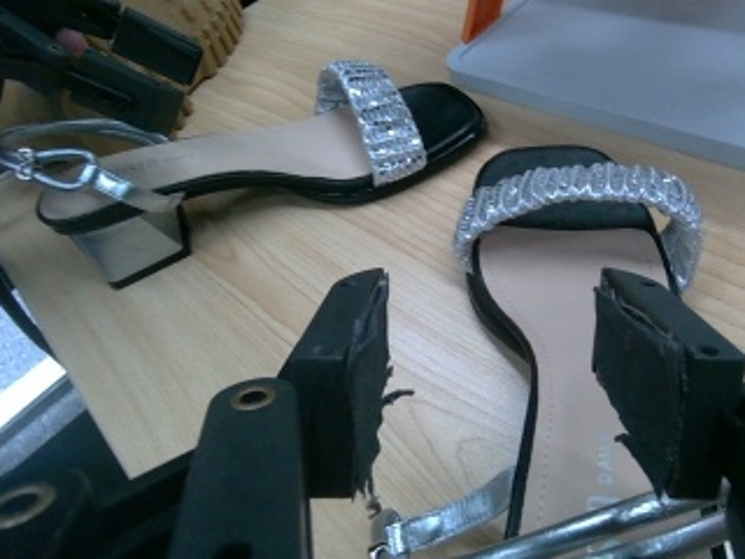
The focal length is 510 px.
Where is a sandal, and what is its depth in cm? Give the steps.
Position in the image: (385, 133)
Opposite edges: (38, 213), (482, 122)
Size in pixels = √((482 - 38)² + (213 - 122)²) = 453 px
Physical size ≈ 24.0 cm
Distance = focal length × physical size / size in pixels = 510 × 24.0 / 453 = 27.0 cm
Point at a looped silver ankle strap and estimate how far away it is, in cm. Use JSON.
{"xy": [26, 161], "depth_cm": 24.0}
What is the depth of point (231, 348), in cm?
24.4
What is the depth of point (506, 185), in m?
0.215
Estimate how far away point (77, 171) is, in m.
0.240
